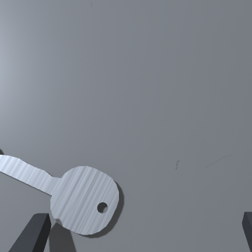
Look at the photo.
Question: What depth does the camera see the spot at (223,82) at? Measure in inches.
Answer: 5.2 in.

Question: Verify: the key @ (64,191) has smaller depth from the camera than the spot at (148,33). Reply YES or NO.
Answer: YES.

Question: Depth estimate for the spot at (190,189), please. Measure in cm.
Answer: 12.0 cm.

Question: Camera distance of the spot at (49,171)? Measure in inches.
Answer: 4.5 in.

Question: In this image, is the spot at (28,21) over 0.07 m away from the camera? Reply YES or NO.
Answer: YES.

